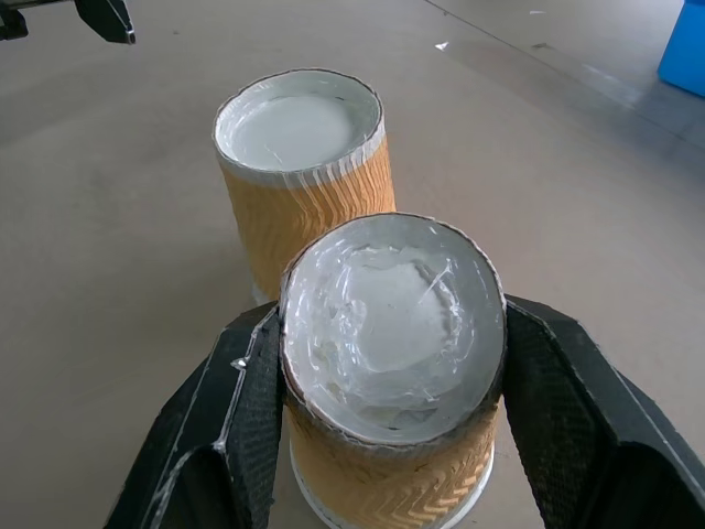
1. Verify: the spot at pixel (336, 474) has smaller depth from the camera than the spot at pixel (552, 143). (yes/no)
Yes
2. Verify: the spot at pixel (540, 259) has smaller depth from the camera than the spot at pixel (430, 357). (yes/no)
No
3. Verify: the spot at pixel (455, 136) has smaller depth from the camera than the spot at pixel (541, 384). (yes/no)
No
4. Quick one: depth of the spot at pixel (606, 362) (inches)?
2.6
